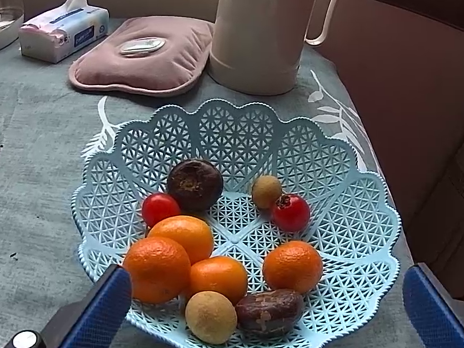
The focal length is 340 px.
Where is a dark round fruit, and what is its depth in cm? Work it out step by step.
Pixel: (194, 185)
Endpoints: (175, 166), (213, 204)
Apparent size = √((213 − 175)² + (204 − 166)²) = 54 px
True size ≈ 4.2 cm
Depth = focal length × true size / apparent size = 340 × 4.2 / 54 = 26.4 cm
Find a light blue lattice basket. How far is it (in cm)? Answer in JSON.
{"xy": [324, 153], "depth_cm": 28.7}
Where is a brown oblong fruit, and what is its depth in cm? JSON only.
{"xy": [269, 312], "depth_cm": 16.9}
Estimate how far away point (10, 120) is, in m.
0.302
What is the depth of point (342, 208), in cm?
26.6
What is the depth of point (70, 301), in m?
0.186
